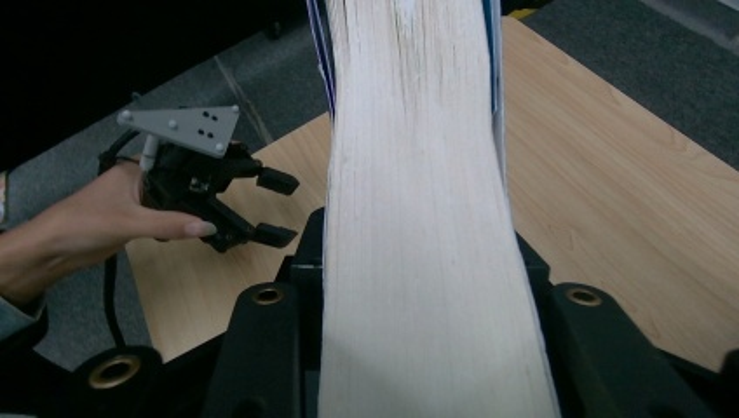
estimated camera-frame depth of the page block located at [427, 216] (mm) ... 82
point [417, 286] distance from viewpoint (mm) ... 74
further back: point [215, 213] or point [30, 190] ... point [30, 190]
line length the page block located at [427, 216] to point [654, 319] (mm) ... 356
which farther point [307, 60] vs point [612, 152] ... point [307, 60]
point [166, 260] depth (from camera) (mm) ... 438
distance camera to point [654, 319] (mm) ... 329
